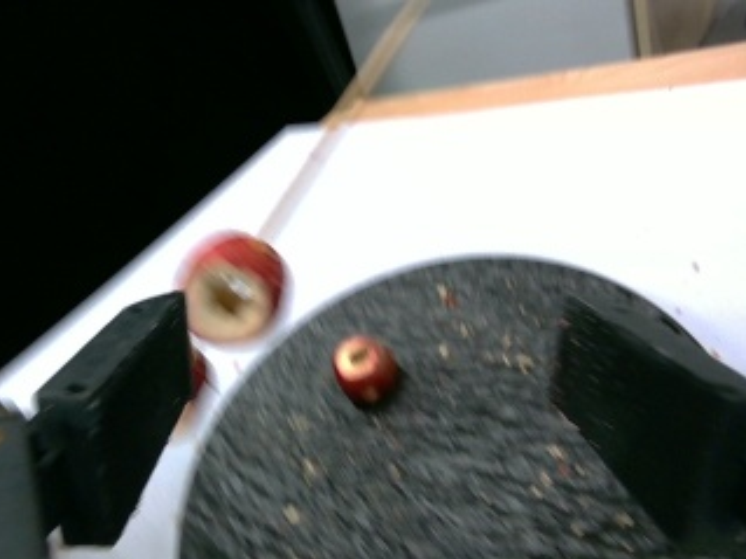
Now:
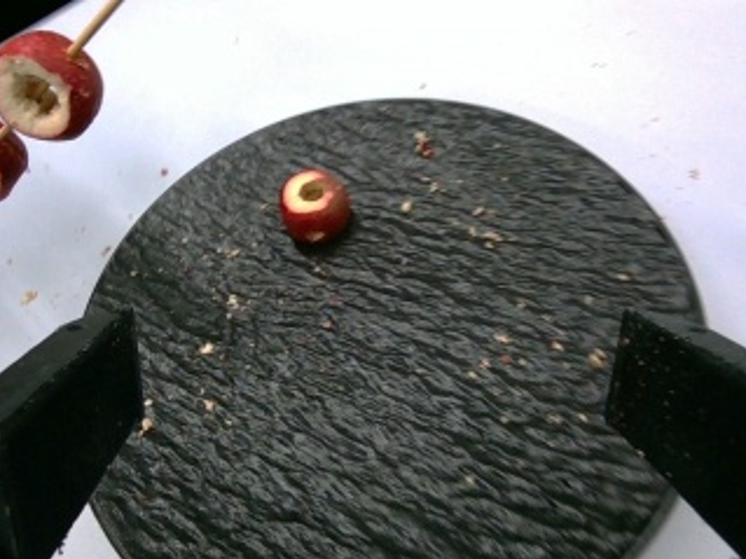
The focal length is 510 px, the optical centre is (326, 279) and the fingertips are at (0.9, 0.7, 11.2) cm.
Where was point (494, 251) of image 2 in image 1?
[530, 374]
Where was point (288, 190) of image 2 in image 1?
[339, 358]
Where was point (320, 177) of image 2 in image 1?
[362, 341]
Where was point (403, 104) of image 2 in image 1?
[421, 266]
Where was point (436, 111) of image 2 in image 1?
[450, 266]
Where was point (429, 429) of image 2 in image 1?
[505, 554]
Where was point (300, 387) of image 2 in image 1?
[380, 533]
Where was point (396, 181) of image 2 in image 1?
[431, 333]
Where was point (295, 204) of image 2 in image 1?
[347, 369]
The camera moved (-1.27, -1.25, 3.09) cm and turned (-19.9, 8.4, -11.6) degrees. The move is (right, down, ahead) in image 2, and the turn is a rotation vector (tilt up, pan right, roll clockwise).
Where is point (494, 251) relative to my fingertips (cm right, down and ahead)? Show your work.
Same point in image 1: (530, 374)
Lens distortion: small
Corrected for the turn = (530, 374) rotated by (19.9, -8.4, 11.6) degrees = (441, 225)
Disparity in x = 441 − 494 = -53 px
Pixels from centre = 441 − 326 = 115 px
Depth = (focal length × move right − pixels from centre × move ahead) / disparity = (510 × (-1.27) − 115 × 3.09) / (-53) = (-647.7 − 355.35) / (-53) = -1003.05 / (-53) = 18.9 cm
Right of the camera = (x − centre x) × depth / focal length = (494 − 326) × 18.9 / 510 = 6.2 cm
Down from the camera = (y − centre y) × depth / focal length = (251 − 279) × 18.9 / 510 = -1.0 cm
Offset = (right, down, depth) − fingertips = (6.2, -1.0, 18.9) − (0.9, 0.7, 11.2) = (5.3, -1.7, 7.7) cm
Between the fingers? no
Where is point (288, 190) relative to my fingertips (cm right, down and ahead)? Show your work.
Same point in image 1: (339, 358)
Lens distortion: small
Corrected for the turn = (339, 358) rotated by (19.9, -8.4, 11.6) degrees = (265, 173)
Disparity in x = 265 − 288 = -23 px
Pixels from centre = 265 − 326 = -61 px
Depth = (focal length × move right − pixels from centre × move ahead) / disparity = (510 × (-1.27) − (-61) × 3.09) / (-23) = (-647.7 − (-188.49)) / (-23) = -459.21 / (-23) = 20.0 cm
Right of the camera = (x − centre x) × depth / focal length = (288 − 326) × 20.0 / 510 = -1.5 cm
Down from the camera = (y − centre y) × depth / focal length = (190 − 279) × 20.0 / 510 = -3.5 cm
Offset = (right, down, depth) − fingertips = (-1.5, -3.5, 20.0) − (0.9, 0.7, 11.2) = (-2.4, -4.2, 8.8) cm
Between the fingers? no
